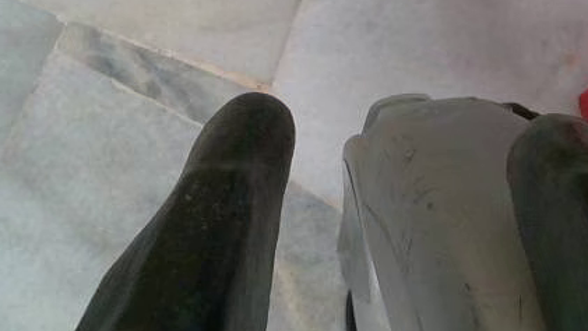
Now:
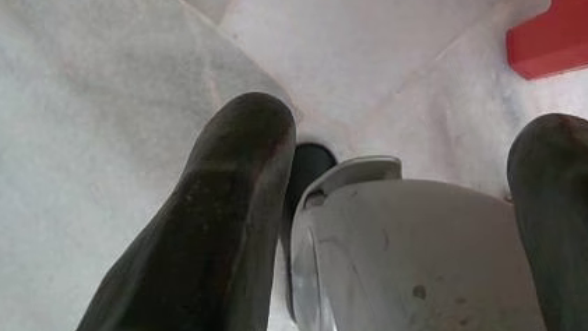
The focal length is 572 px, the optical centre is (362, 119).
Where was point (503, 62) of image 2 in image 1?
hidden
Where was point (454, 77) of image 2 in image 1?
hidden
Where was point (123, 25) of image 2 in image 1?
[141, 167]
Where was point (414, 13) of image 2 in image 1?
[468, 95]
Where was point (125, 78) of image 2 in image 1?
hidden
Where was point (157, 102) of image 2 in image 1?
hidden
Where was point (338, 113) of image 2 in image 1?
hidden
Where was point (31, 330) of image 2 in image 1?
out of view
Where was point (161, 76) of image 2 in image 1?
hidden
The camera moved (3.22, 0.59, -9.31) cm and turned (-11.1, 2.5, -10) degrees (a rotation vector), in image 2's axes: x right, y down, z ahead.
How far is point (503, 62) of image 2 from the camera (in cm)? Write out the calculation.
In image 1: hidden, so can't triangulate
Depth ≈ 64.1 cm
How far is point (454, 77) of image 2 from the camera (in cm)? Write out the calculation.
In image 1: hidden, so can't triangulate
Depth ≈ 63.3 cm
